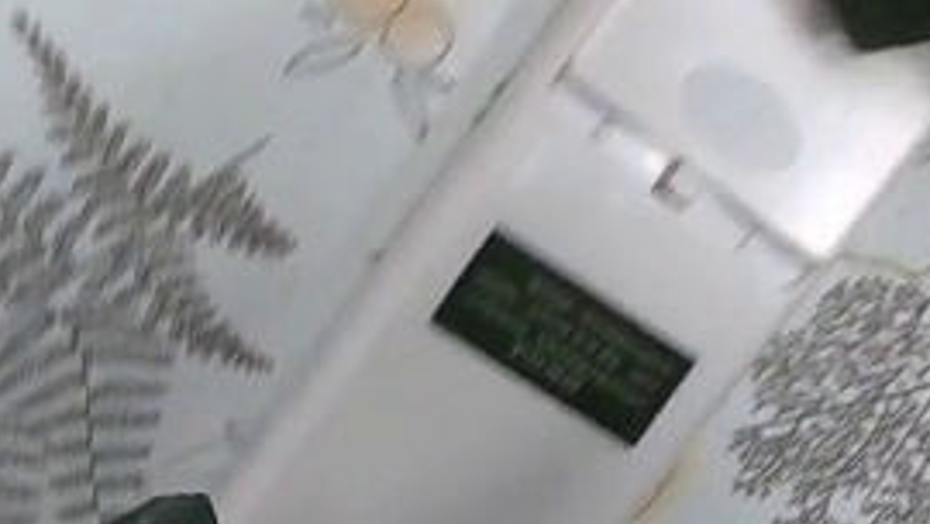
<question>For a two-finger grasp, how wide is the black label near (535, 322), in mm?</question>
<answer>16</answer>
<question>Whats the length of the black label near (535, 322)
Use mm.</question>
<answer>36</answer>
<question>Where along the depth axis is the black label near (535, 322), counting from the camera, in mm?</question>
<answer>195</answer>
